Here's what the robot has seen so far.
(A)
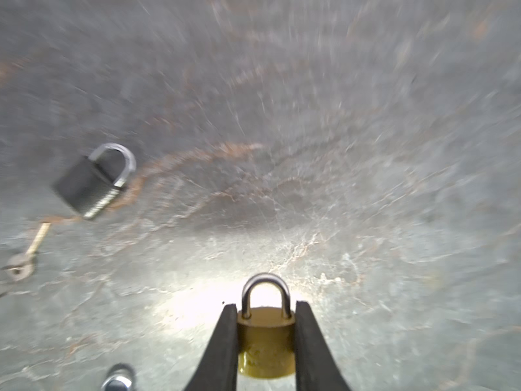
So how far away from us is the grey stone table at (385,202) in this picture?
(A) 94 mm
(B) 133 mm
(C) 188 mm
(C) 188 mm
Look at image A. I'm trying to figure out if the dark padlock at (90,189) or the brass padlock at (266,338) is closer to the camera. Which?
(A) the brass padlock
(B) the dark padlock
(A) the brass padlock
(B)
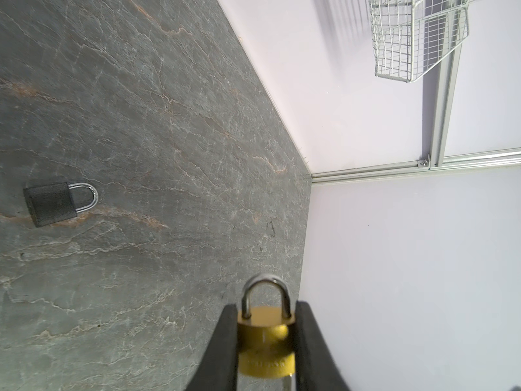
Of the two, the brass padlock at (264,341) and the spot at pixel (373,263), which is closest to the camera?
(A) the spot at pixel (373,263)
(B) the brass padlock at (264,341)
(B) the brass padlock at (264,341)
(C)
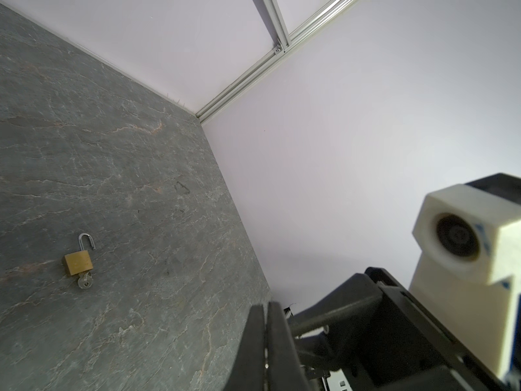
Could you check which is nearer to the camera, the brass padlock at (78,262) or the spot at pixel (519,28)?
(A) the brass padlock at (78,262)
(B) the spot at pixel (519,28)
(A) the brass padlock at (78,262)
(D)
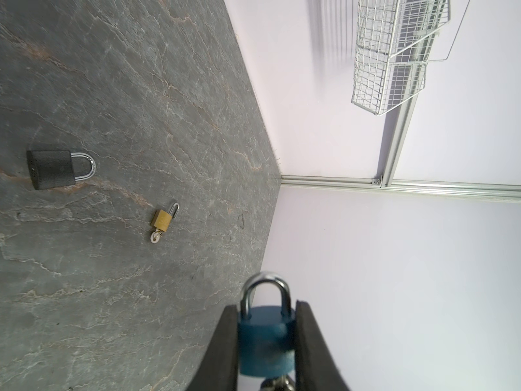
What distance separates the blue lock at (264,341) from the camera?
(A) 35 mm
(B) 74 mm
(B) 74 mm
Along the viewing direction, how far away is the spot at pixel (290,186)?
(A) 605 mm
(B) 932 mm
(B) 932 mm
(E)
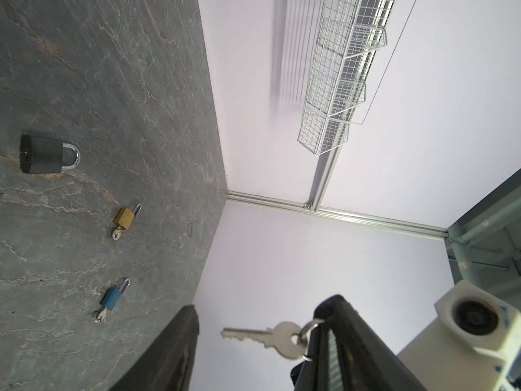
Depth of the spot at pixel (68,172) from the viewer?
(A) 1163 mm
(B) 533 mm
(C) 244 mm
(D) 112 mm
(C) 244 mm
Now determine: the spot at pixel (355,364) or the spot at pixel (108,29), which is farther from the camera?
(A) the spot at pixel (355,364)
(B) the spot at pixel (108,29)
(B) the spot at pixel (108,29)
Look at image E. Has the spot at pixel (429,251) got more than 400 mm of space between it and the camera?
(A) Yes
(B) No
(A) Yes
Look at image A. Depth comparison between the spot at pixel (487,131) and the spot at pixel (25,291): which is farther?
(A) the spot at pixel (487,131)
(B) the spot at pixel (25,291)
(A) the spot at pixel (487,131)
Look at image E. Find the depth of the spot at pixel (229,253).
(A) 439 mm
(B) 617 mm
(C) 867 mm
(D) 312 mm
(C) 867 mm
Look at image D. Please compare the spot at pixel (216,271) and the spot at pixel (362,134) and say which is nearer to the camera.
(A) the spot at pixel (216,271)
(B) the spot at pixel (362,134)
(A) the spot at pixel (216,271)
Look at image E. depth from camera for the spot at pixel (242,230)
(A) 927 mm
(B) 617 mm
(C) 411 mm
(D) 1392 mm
(A) 927 mm
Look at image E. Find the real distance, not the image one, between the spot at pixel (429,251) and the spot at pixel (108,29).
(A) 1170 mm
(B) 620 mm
(A) 1170 mm
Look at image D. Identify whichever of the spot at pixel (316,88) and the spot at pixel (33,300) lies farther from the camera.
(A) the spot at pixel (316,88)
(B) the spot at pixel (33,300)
(A) the spot at pixel (316,88)
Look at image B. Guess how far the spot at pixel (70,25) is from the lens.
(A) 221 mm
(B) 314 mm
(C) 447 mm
(A) 221 mm
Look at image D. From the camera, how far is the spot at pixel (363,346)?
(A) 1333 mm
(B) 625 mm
(B) 625 mm
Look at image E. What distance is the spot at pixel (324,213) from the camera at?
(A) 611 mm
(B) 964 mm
(B) 964 mm
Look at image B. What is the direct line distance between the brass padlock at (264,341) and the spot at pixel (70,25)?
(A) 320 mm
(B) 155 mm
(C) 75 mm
(A) 320 mm
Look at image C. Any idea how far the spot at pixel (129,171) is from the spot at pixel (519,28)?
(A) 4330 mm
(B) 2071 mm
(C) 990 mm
(C) 990 mm
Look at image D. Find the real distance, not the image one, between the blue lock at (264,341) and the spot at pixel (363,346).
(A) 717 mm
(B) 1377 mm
(A) 717 mm
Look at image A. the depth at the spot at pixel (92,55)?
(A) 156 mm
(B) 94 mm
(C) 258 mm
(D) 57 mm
(A) 156 mm
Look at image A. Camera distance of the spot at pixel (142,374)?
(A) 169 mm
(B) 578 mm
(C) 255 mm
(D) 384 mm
(A) 169 mm
